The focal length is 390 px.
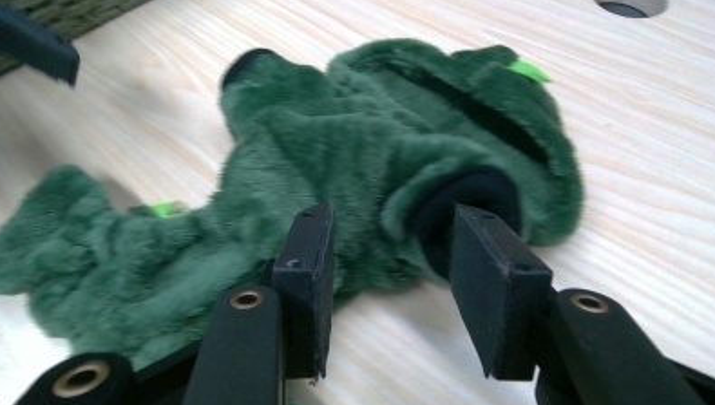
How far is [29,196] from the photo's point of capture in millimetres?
181

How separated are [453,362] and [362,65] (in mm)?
156

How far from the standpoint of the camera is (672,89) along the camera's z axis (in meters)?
0.235

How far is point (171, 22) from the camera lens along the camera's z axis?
0.969 ft

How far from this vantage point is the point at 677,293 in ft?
0.562

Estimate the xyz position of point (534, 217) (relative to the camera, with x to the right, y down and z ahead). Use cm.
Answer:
(7.7, 0.7, 17.2)

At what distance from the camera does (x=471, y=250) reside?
3.43 inches

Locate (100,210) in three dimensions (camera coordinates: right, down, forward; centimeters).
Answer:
(-11.7, 0.4, 17.7)

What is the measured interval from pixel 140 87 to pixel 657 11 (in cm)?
36.0

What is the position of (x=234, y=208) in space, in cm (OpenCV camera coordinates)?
(-5.1, 0.3, 16.4)

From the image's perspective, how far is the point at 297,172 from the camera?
0.167 meters

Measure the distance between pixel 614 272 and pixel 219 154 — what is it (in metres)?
0.209

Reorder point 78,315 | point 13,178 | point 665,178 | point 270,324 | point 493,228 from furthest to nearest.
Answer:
point 13,178 > point 665,178 > point 78,315 > point 493,228 > point 270,324

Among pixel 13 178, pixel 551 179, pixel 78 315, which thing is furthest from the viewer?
pixel 13 178

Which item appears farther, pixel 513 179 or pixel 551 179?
pixel 551 179

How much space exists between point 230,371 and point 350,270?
10.9cm

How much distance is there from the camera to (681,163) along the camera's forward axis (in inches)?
8.13

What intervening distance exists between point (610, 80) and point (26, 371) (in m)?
0.341

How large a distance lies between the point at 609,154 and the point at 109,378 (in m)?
0.237

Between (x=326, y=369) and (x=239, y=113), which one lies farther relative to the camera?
(x=239, y=113)

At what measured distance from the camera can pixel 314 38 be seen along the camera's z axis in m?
0.275

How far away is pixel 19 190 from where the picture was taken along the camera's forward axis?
0.720 feet

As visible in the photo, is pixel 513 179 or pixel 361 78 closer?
pixel 513 179
